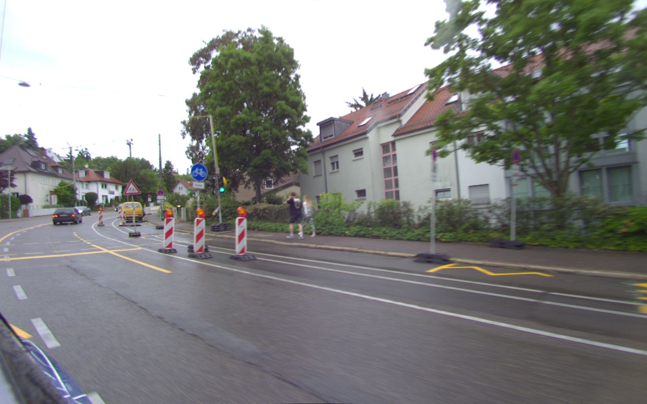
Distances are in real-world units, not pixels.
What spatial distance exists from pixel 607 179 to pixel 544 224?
6.48 m

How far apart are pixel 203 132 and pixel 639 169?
76.9 ft

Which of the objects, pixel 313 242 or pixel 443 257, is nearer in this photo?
pixel 443 257

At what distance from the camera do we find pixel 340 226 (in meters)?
13.9

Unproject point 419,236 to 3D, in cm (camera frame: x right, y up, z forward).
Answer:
(343, -119, 1144)

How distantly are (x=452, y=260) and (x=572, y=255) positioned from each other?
297 cm

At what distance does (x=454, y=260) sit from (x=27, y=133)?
3579 inches

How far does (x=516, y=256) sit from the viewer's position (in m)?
8.05

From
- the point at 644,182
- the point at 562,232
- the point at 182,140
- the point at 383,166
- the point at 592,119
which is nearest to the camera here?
the point at 562,232

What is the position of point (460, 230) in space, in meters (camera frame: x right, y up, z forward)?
(4.61, -0.94, 10.92)

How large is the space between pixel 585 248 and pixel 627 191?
680 cm

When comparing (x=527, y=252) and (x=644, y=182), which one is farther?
(x=644, y=182)

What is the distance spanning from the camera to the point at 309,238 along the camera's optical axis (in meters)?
14.1

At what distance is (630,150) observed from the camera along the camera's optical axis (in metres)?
12.6

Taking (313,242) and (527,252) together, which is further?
(313,242)

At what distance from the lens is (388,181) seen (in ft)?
73.2

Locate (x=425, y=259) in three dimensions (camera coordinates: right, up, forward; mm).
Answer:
(2647, -1401, 8320)

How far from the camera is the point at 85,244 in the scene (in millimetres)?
14833

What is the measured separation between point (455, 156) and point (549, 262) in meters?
11.5

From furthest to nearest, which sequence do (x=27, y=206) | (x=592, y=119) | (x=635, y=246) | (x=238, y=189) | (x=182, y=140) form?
(x=27, y=206)
(x=238, y=189)
(x=182, y=140)
(x=592, y=119)
(x=635, y=246)

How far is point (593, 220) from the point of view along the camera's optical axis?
28.2 ft

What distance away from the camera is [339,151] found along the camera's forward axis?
2405 cm

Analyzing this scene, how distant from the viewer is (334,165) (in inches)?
968
